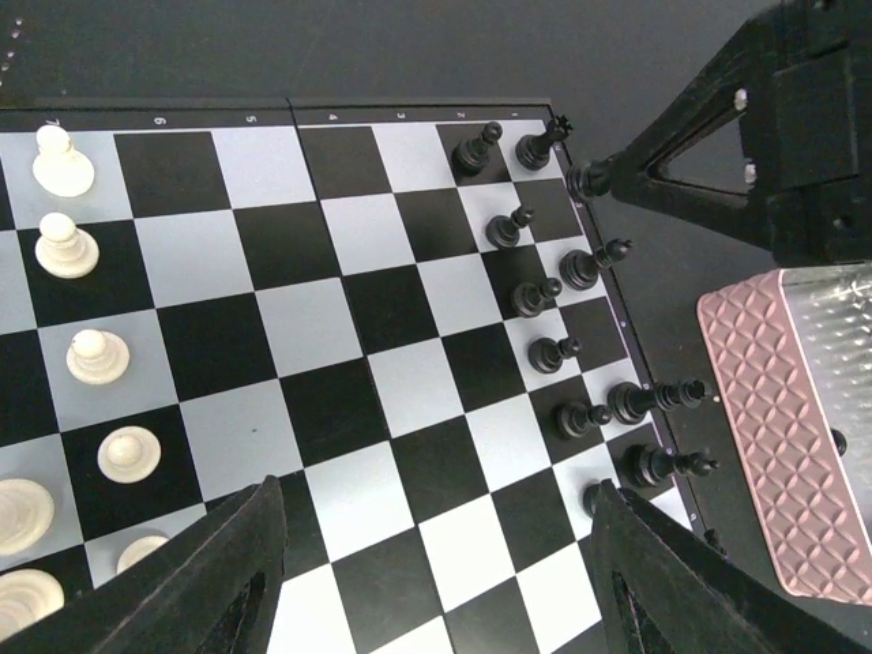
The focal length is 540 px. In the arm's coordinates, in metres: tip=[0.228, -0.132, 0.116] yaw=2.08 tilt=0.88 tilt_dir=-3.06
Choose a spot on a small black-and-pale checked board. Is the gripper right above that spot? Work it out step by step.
Small black-and-pale checked board: pixel (301, 282)
Going straight down, the gripper lands at: (314, 512)
Gap right in the image ≈ -0.012 m
Gap up in the image ≈ 0.079 m
Image right, in the arm's axes = (cos(yaw), sin(yaw)) = (cos(2.08), sin(2.08)) = (-0.487, 0.873)
Image up, in the arm's axes = (-sin(yaw), cos(yaw)) = (-0.873, -0.487)
Move = gap right × image right + gap up × image up = -0.012 × (-0.487, 0.873) + 0.079 × (-0.873, -0.487) = (-0.063, -0.049) m
Target = tip + move = (0.228, -0.132) + (-0.063, -0.049) = (0.165, -0.181) m
Distance to move = √((-0.063)² + (-0.049)²) = 0.080 m
Lined up (within 0.02 m)? 0.080 ≥ 0.02, so no
